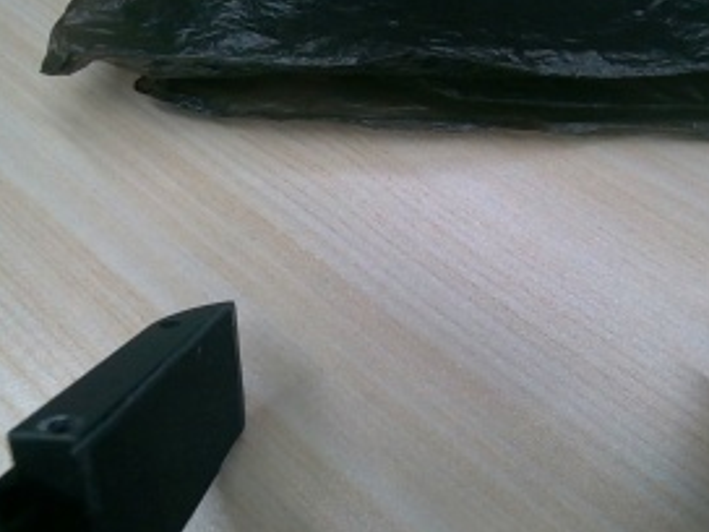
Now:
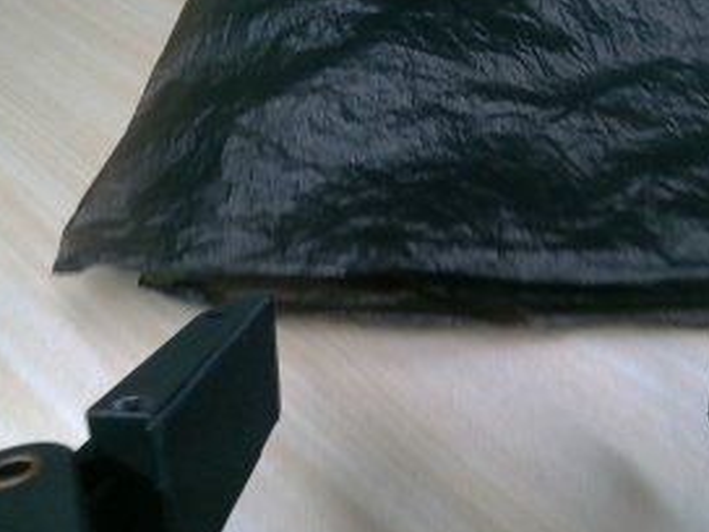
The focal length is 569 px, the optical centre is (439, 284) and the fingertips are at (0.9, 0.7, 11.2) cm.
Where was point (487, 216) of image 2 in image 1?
[503, 22]
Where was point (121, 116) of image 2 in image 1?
out of view
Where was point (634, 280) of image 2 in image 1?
[657, 74]
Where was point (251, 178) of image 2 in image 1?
out of view
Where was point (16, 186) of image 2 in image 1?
out of view
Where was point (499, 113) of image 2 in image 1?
out of view
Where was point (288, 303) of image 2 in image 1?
[292, 116]
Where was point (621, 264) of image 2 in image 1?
[643, 60]
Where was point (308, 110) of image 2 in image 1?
out of view
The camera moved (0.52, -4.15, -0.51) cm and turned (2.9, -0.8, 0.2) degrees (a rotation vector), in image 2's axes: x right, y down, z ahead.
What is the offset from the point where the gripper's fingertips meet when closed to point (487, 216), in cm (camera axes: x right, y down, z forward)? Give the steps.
In image 1: (503, 22)
Lens distortion: small
With the camera's turn undone = (503, 22) rotated by (-2.9, 0.8, -0.2) degrees = (509, 56)
Disparity in y = 56 − 216 = -160 px
Pixels from centre = 56 − 284 = -228 px
Depth = (focal length × move down − pixels from centre × move ahead) ÷ disparity = (569 × (-4.15) − (-228) × (-0.51)) ÷ (-160) = (-2361.35 − 116.28) ÷ (-160) = -2477.63 ÷ (-160) = 15.5 cm
Right of the camera = (x − centre x) × depth ÷ focal length = (487 − 439) × 15.5 ÷ 569 = 1.3 cm
Down from the camera = (y − centre y) × depth ÷ focal length = (216 − 284) × 15.5 ÷ 569 = -1.9 cm
From the fingertips = (right, down, depth) − fingertips = (1.3, -1.9, 15.5) − (0.9, 0.7, 11.2) = (0.4, -2.6, 4.3) cm
Between the fingers? no
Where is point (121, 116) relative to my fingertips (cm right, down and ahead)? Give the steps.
In image 1: out of view, so can't triangulate
Depth by eye ≈ 19.2 cm
Right of the camera ≈ -10.9 cm
Down from the camera ≈ -5.7 cm
From the fingertips = (right, down, depth) − fingertips = (-10.9, -5.7, 19.2) − (0.9, 0.7, 11.2) = (-11.8, -6.4, 8.0) cm
Between the fingers? no
